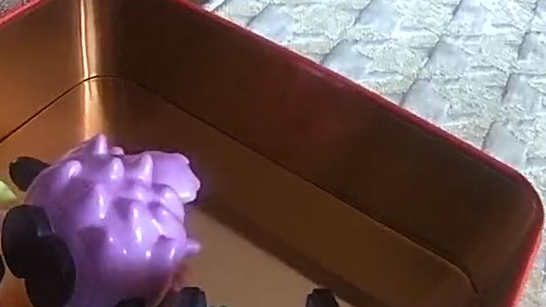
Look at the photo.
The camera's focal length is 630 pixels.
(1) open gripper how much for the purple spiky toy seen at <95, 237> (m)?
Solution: 0.06m.
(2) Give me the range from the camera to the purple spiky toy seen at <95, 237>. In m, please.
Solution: 0.16m.
